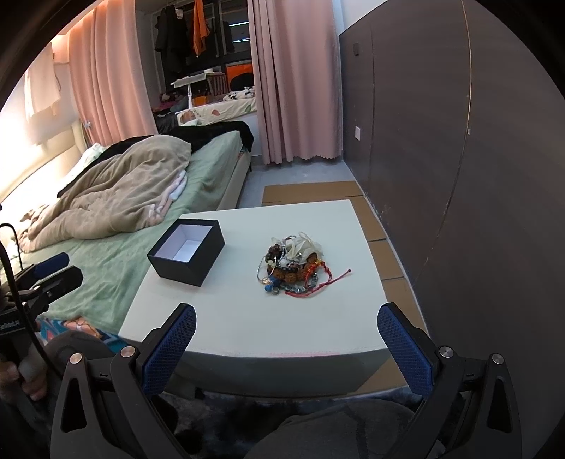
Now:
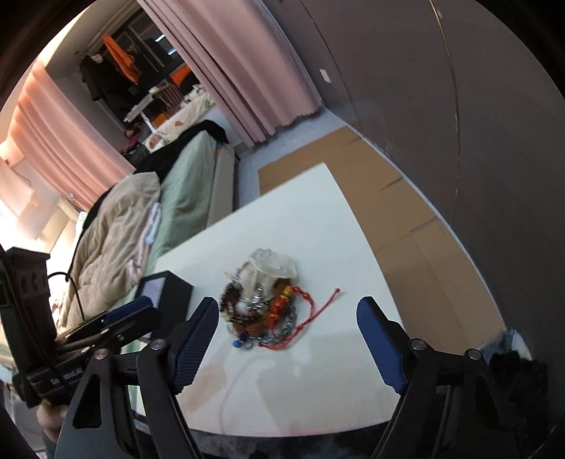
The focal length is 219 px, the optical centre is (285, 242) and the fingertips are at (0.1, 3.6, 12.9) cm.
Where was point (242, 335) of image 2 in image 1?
[276, 282]
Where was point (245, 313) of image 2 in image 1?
[285, 266]
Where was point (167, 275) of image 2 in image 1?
[215, 225]
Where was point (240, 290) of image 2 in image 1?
[283, 252]
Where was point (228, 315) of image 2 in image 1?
[273, 263]
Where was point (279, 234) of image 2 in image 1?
[309, 231]
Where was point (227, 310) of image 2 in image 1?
[273, 260]
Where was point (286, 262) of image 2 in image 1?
[319, 246]
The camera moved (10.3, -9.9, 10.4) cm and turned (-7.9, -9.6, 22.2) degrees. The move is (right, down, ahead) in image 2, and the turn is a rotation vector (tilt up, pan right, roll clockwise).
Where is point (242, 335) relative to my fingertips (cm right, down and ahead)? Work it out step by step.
Match in image 1: (276, 282)
Lens distortion: too large to triangulate
Depth ≈ 22.7 cm
Right of the camera ≈ -4.9 cm
Down from the camera ≈ 10.5 cm
From the fingertips = (right, down, depth) - fingertips = (-4.9, 10.5, 22.7) - (0.1, 3.6, 12.9) = (-5.0, 6.9, 9.8) cm
Between the fingers? no
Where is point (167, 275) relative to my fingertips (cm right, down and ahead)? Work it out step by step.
Match in image 1: (215, 225)
Lens distortion: too large to triangulate
Depth ≈ 29.6 cm
Right of the camera ≈ -17.9 cm
Down from the camera ≈ 5.0 cm
From the fingertips = (right, down, depth) - fingertips = (-17.9, 5.0, 29.6) - (0.1, 3.6, 12.9) = (-18.0, 1.4, 16.7) cm
Between the fingers? no
